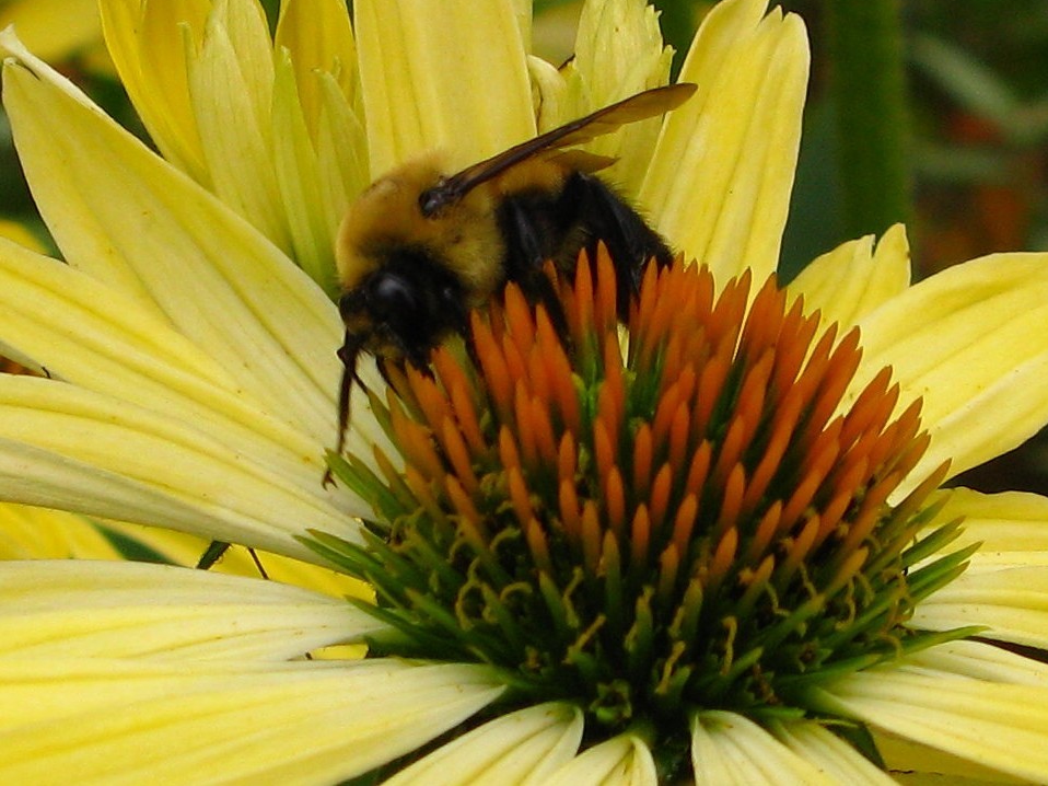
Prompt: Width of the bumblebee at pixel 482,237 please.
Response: about 0.8 cm

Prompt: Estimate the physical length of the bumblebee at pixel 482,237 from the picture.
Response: about 1.9 cm

